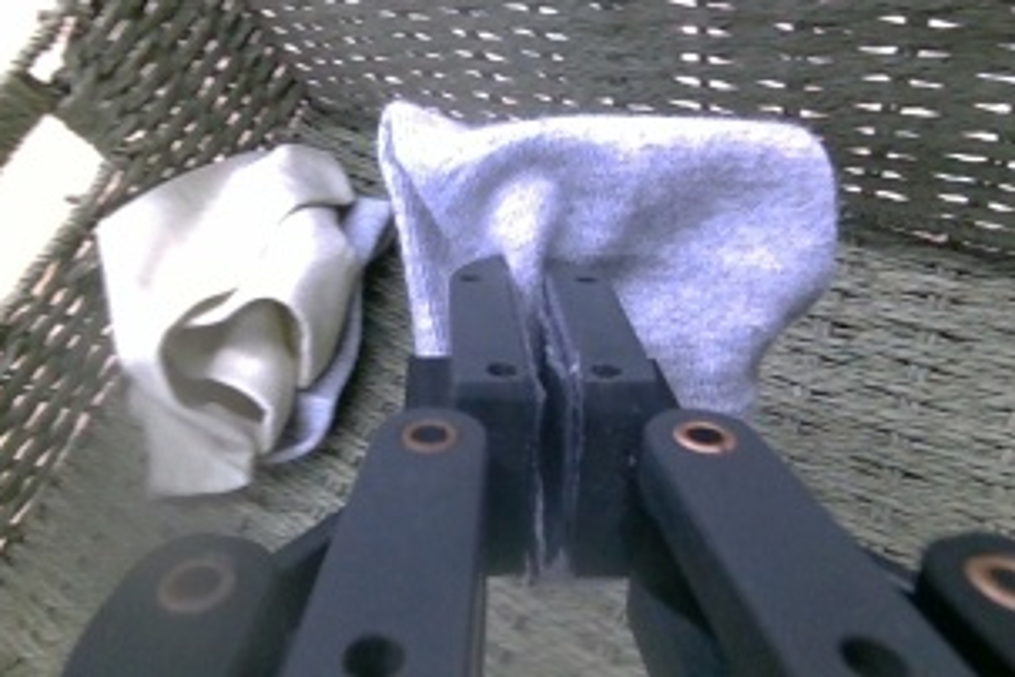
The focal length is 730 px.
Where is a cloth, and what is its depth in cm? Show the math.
Location: (229, 253)
Endpoints: (119, 346), (352, 299)
Size in the image = √((352 - 119)² + (346 - 299)²) = 238 px
Actual size ≈ 7.6 cm
Distance from the camera = focal length × actual size / size in the image = 730 × 7.6 / 238 = 23.3 cm
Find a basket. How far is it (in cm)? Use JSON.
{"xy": [926, 15], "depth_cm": 16.4}
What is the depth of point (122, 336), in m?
0.24
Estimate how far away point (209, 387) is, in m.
0.22
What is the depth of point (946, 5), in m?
0.16
